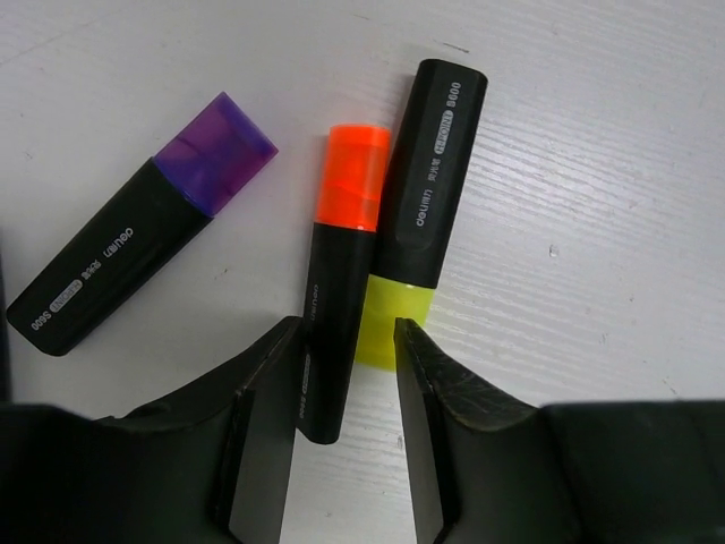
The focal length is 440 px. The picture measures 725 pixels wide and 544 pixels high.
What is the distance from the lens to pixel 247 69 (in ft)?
0.501

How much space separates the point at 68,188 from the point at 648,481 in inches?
7.04

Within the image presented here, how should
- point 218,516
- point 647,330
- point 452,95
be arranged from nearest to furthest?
point 218,516
point 452,95
point 647,330

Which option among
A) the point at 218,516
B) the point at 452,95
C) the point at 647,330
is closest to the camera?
the point at 218,516

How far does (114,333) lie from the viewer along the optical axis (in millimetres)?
159

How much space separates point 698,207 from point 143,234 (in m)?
0.204

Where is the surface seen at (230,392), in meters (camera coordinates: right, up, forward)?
(-0.026, -0.022, 0.084)

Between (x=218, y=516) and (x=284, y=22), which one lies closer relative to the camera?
(x=218, y=516)

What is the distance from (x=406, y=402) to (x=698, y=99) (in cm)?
16.2

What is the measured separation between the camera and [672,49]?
6.43 inches

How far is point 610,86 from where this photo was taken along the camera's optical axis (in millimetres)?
163

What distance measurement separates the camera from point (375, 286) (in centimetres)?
15.1

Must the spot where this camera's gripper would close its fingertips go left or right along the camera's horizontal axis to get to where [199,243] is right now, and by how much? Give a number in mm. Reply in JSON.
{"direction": "left", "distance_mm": 53}

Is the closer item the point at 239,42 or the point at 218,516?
the point at 218,516

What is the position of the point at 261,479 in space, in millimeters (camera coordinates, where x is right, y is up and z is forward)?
(-22, -42, 91)

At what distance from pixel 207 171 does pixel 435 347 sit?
9.1 cm

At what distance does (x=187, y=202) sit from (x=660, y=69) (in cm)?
17.7

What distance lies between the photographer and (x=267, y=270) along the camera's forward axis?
161 millimetres

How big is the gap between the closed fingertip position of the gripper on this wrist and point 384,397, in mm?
38

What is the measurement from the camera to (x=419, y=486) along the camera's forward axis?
0.288ft

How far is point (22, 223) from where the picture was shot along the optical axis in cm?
15.2

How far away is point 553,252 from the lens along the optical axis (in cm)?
16.8

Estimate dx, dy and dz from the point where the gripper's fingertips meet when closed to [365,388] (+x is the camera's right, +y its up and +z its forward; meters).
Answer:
(0.006, -0.026, 0.019)

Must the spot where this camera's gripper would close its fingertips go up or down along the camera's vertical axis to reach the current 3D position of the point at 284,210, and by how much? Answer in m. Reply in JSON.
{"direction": "up", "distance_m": 0.041}

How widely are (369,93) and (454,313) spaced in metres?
0.086

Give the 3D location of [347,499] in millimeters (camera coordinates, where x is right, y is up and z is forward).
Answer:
(-7, -87, 173)
